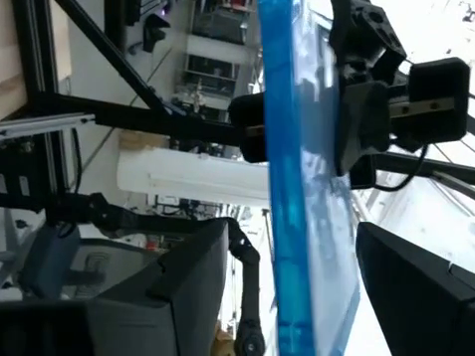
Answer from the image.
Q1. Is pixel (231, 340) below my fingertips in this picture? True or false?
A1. true

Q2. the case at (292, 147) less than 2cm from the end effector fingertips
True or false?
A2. false

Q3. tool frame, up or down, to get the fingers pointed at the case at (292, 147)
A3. up

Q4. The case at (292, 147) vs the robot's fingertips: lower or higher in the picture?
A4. higher

